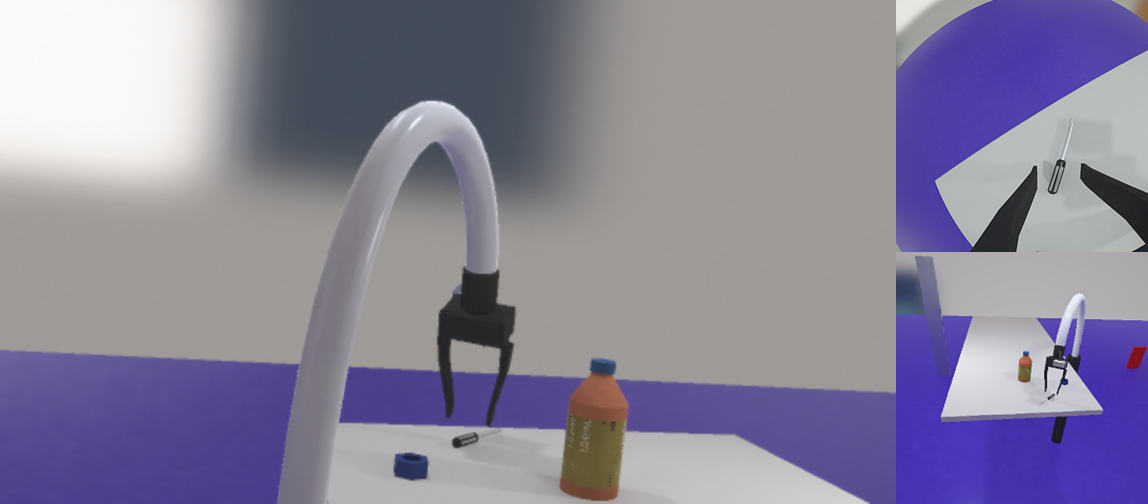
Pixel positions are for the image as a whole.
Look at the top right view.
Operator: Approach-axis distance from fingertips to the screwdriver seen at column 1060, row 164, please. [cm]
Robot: About 2.2 cm
